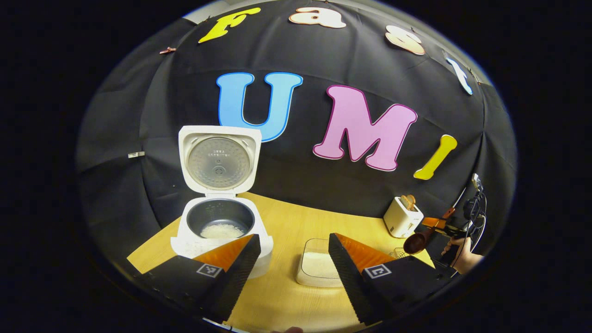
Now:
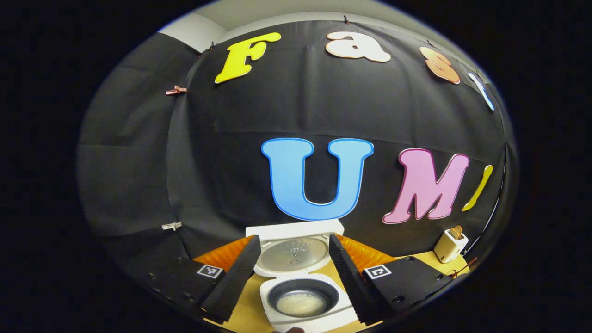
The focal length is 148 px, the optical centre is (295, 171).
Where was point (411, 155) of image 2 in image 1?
[339, 89]
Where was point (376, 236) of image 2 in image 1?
[310, 172]
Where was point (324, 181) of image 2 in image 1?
[260, 105]
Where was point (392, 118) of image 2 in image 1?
[326, 61]
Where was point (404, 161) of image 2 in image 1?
[332, 94]
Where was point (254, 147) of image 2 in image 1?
[211, 80]
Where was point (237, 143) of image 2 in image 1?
[201, 80]
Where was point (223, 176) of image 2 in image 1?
[185, 108]
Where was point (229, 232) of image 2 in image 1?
hidden
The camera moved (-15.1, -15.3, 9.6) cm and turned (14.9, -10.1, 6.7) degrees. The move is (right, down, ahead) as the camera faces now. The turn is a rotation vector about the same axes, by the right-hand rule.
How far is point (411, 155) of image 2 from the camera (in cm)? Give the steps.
Same point in image 1: (339, 89)
Lens distortion: too large to triangulate
Depth ≈ 34.3 cm
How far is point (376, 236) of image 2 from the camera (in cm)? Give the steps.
Same point in image 1: (310, 172)
Lens distortion: too large to triangulate
Depth ≈ 47.1 cm
